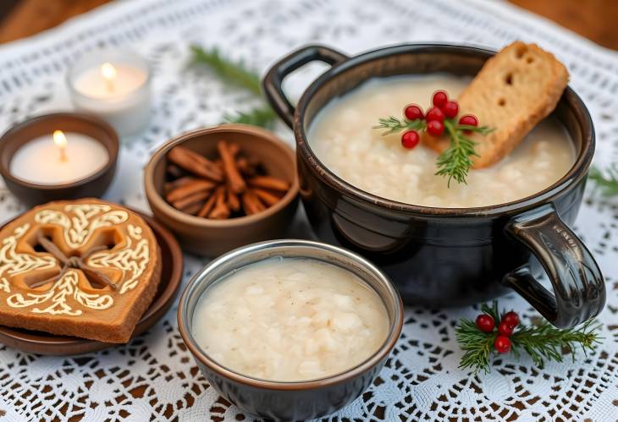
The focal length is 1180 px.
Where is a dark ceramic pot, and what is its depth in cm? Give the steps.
Position in the image: (446, 234)
Endpoints: (266, 79), (601, 305)
Size in the image = √((601 − 266)² + (305 − 79)²) = 404 px
Physical size ≈ 21.8 cm
Distance from the camera = focal length × physical size / size in the image = 1180 × 21.8 / 404 = 63.7 cm
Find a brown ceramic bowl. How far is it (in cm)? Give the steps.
Position in the image: (230, 227)
Endpoints: (152, 212), (295, 168)
Size in the image = √((295 − 152)² + (212 − 168)²) = 150 px
Physical size ≈ 8.9 cm
Distance from the camera = focal length × physical size / size in the image = 1180 × 8.9 / 150 = 70.0 cm
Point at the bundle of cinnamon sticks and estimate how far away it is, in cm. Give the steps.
Position in the image: (219, 183)
Endpoints: (167, 176), (287, 189)
Size in the image = √((287 − 167)² + (189 − 176)²) = 121 px
Physical size ≈ 7.5 cm
Distance from the camera = focal length × physical size / size in the image = 1180 × 7.5 / 121 = 73.1 cm
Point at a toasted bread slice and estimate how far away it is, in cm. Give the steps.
Position in the image: (509, 99)
Endpoints: (441, 151), (549, 53)
Size in the image = √((549 − 441)² + (151 − 53)²) = 146 px
Physical size ≈ 8.6 cm
Distance from the camera = focal length × physical size / size in the image = 1180 × 8.6 / 146 = 69.5 cm
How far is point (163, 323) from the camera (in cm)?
67.6
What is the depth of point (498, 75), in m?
0.701
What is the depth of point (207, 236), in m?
0.693
